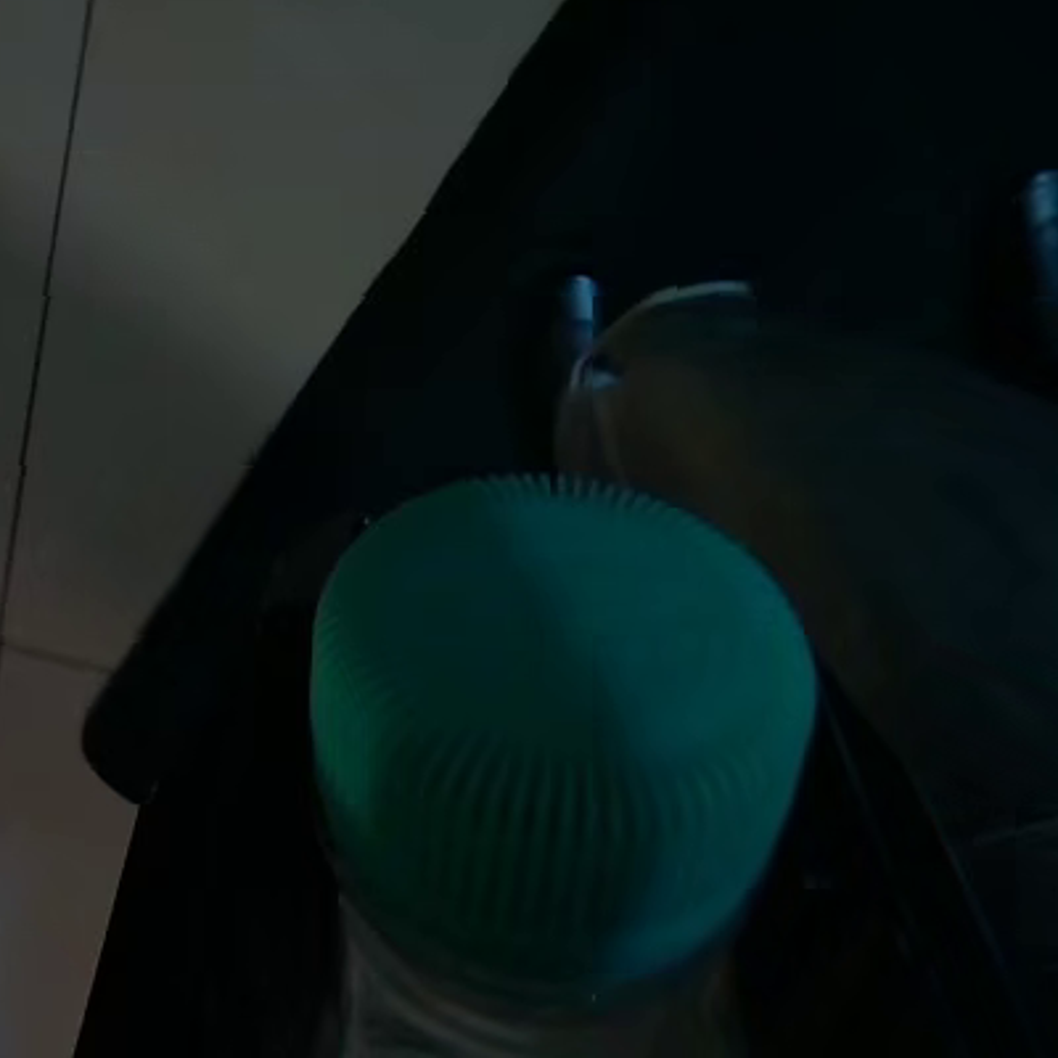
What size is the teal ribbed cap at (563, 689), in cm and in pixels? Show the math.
True size: about 3.2 cm
Endpoints: (563, 482), (563, 987)
Size in the image = 987 - 482 = 505 px
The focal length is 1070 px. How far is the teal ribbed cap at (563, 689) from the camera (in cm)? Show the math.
Distance from the camera = focal length * true size / size in the image = 1070 * 3.2 / 505 = 6.8 cm
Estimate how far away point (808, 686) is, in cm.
7.0
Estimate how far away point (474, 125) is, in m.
0.605
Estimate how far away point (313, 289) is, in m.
0.638
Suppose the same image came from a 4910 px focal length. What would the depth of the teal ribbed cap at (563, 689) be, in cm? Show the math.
Distance from the camera = focal length * true size / size in the image = 4910 * 3.2 / 505 = 31.1 cm
